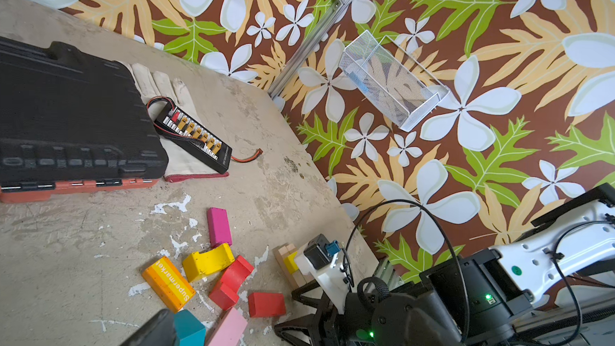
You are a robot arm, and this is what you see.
<question>Does reaching the orange block seen at (171, 287) mean moving the hand left or right?</question>
<answer>Left</answer>
<question>Relative to the TCP, is the pink brick seen at (222, 342) off to the right? True or false?</question>
<answer>False</answer>
<question>How far is the pink brick seen at (222, 342) beyond where the jaws currently end, along the gripper axis?</question>
<answer>Approximately 4.4 in</answer>
<question>How far do you have to raise or lower the gripper, in its own frame, to point straight at the pink brick seen at (222, 342)?</question>
<answer>Down 7.4 in</answer>
<question>fingertips to the orange block seen at (171, 287), forward component along the gripper's axis only?</question>
<answer>Approximately 5.4 in</answer>
